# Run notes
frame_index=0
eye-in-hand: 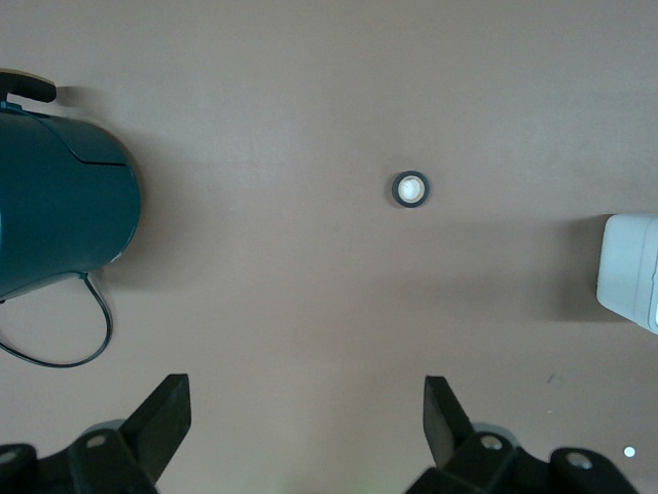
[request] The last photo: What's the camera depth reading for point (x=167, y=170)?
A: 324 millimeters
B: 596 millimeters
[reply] B
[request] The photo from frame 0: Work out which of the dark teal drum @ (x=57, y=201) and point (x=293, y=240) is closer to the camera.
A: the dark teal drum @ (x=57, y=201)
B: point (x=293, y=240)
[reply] A
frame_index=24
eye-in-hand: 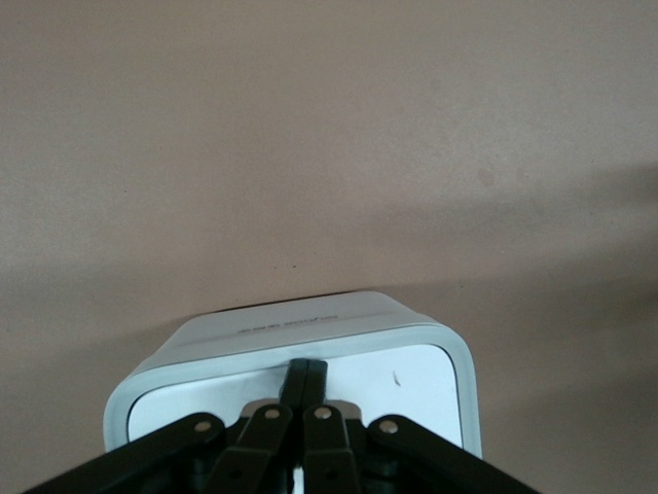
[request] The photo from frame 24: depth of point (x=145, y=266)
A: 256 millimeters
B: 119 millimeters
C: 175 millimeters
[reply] A
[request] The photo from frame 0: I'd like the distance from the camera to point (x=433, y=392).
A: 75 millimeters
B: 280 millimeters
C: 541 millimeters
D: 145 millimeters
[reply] D
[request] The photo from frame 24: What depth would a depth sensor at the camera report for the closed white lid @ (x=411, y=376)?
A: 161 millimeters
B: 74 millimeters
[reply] A
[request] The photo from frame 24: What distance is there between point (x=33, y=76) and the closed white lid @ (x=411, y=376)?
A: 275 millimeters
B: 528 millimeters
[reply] A
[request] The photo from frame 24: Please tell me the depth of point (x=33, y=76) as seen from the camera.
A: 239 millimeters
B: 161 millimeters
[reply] A
